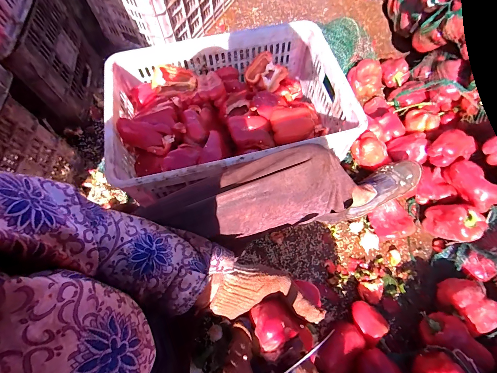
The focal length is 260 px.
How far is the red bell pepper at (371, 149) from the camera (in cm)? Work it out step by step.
Edges: (356, 139), (381, 165)
True size: about 10.2 cm
Size in the image = sqrt((381 - 356)^2 + (165 - 139)^2) = 36 px
Depth = focal length * true size / size in the image = 260 * 10.2 / 36 = 73.7 cm
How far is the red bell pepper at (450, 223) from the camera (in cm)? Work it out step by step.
Edges: (421, 224), (487, 224)
True size: about 17.0 cm
Size in the image = 487 - 421 = 66 px
Depth = focal length * true size / size in the image = 260 * 17.0 / 66 = 67.0 cm
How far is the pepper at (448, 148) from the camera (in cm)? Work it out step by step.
Edges: (427, 155), (474, 139)
True size: about 13.2 cm
Size in the image = sqrt((474 - 427)^2 + (155 - 139)^2) = 50 px
Depth = focal length * true size / size in the image = 260 * 13.2 / 50 = 68.6 cm
